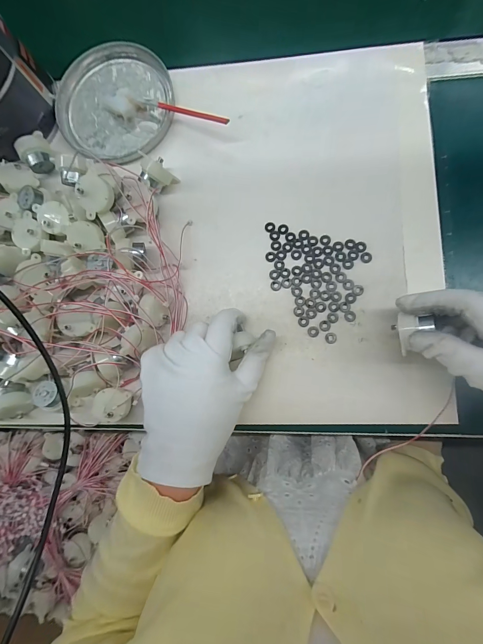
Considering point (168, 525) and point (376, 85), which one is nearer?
point (168, 525)

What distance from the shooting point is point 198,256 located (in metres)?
0.302

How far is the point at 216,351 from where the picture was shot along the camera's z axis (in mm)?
236

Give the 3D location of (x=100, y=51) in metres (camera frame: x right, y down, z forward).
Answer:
(-0.157, -0.301, 0.324)

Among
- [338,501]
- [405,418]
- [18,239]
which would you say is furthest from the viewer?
[18,239]

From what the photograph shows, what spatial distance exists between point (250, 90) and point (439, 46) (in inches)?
7.67

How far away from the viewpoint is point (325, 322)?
11.12 inches

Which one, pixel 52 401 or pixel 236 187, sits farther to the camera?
pixel 236 187

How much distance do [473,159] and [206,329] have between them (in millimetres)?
303

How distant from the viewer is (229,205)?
30.7 cm

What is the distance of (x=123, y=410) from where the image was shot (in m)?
0.273

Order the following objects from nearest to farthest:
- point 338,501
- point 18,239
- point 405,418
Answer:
point 338,501
point 405,418
point 18,239

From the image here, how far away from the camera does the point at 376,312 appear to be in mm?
278

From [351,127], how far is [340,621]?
38.5 cm

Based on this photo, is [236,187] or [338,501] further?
[236,187]

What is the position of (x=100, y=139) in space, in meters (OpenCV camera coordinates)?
(-0.157, -0.204, 0.325)

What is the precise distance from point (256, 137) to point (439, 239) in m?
0.211

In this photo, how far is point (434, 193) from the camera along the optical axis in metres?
0.283

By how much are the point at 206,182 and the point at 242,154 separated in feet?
0.158

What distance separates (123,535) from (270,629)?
0.149 meters

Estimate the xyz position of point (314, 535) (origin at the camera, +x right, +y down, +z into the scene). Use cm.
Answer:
(4.9, 14.6, 19.8)

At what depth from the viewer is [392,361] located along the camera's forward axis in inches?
10.76

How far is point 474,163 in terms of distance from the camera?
0.280 metres
